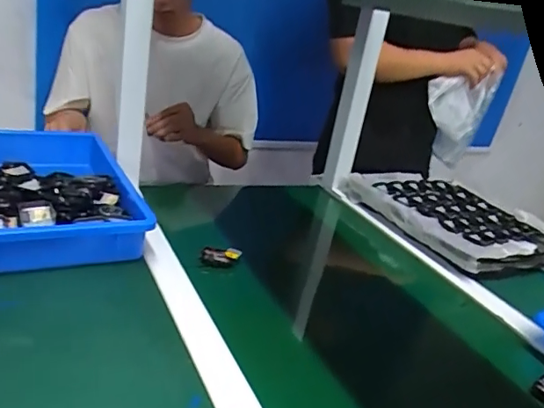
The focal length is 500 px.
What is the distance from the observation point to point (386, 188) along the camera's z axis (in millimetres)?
973

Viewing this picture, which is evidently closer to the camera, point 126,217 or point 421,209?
point 126,217

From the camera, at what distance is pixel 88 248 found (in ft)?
1.968

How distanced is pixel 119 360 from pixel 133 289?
11.5 centimetres

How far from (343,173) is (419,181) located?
0.579ft

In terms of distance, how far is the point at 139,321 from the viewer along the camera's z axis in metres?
0.541

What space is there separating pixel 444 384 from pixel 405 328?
0.246 meters

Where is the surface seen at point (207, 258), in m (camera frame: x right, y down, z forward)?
(-0.088, 0.074, 0.677)

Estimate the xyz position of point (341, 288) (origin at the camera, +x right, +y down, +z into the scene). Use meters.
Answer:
(0.244, 0.298, 1.740)

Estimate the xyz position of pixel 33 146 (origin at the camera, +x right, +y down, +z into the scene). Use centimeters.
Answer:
(-40.1, -9.7, 83.4)

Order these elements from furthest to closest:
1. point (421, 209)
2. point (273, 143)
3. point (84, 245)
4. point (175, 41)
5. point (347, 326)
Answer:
point (347, 326), point (273, 143), point (175, 41), point (421, 209), point (84, 245)

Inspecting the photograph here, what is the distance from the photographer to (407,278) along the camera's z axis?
3.883 ft

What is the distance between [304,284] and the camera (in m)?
1.062

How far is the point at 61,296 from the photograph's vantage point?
1.813 ft

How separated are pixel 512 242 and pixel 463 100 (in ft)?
1.300

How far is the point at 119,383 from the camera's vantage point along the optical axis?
1.522ft

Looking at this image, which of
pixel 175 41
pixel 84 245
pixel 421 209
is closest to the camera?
pixel 84 245

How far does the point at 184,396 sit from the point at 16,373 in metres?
0.154

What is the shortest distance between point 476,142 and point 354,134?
3.567 ft

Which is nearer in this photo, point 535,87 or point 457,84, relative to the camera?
point 457,84

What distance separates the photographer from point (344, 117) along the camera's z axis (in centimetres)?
93.7

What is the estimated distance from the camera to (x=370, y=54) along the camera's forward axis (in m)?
0.885
